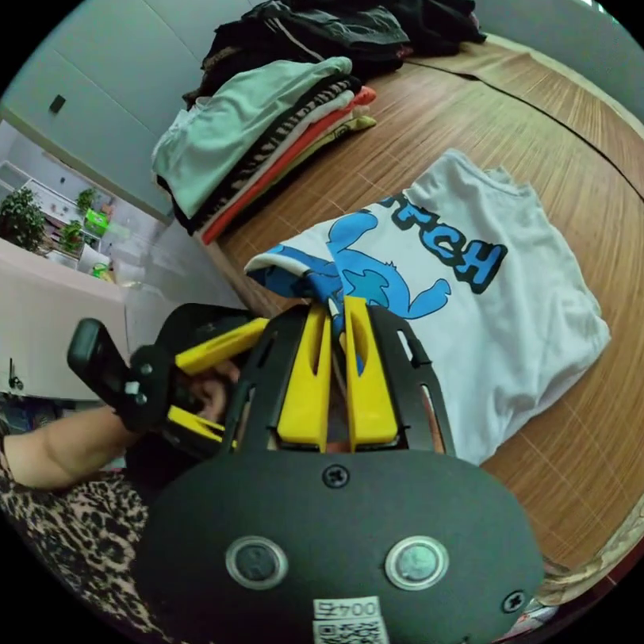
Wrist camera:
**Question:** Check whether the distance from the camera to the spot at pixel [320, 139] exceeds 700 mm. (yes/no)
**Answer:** no

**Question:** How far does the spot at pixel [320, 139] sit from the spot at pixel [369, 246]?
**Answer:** approximately 261 mm

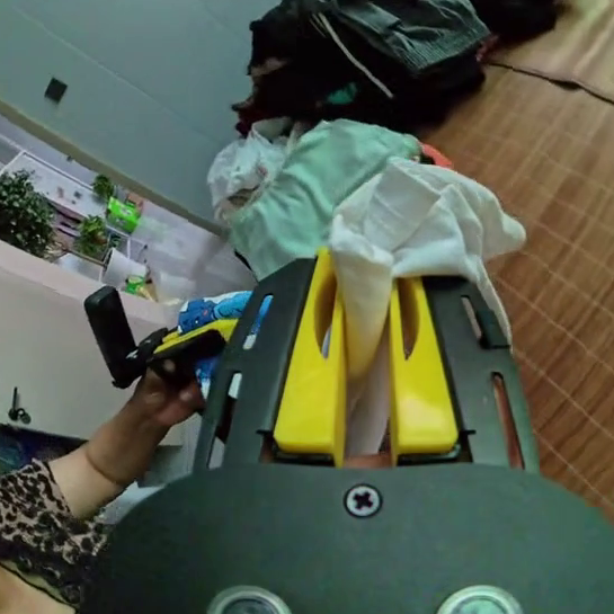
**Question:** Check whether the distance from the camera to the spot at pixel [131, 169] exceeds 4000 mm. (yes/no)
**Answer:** no

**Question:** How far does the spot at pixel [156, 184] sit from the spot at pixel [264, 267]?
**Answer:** approximately 1537 mm

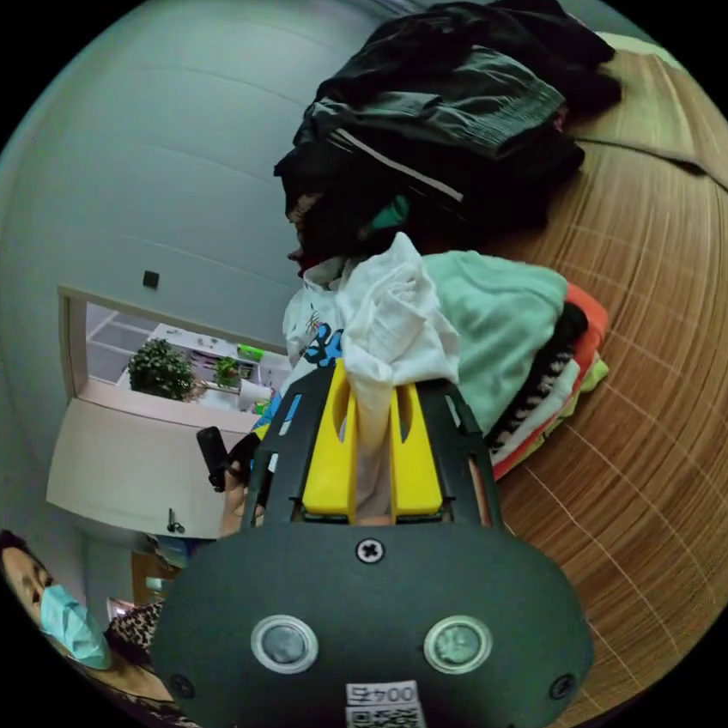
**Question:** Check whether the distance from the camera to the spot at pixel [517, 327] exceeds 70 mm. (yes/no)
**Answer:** yes

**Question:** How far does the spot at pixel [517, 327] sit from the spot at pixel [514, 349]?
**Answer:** approximately 19 mm

